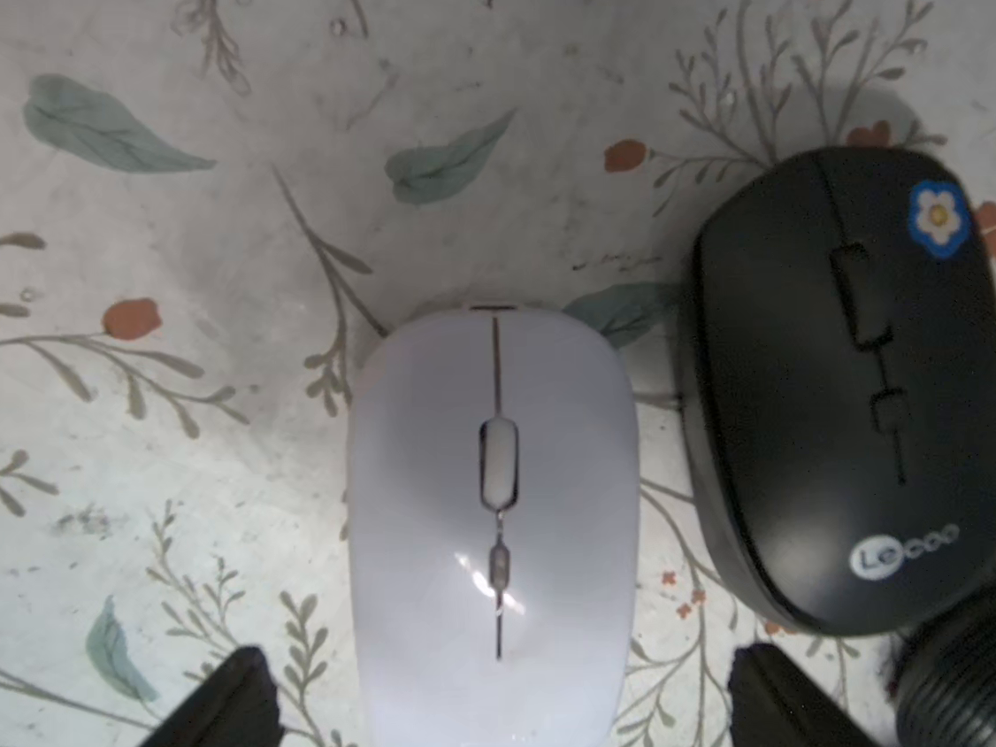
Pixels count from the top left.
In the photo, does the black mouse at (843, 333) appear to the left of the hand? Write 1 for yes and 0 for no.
0
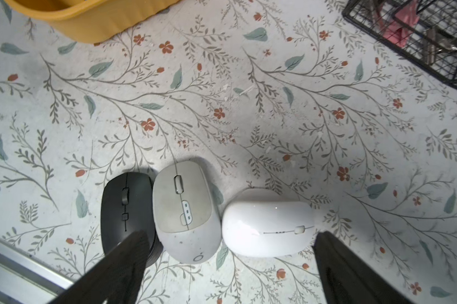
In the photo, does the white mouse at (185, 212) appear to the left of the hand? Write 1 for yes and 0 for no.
1
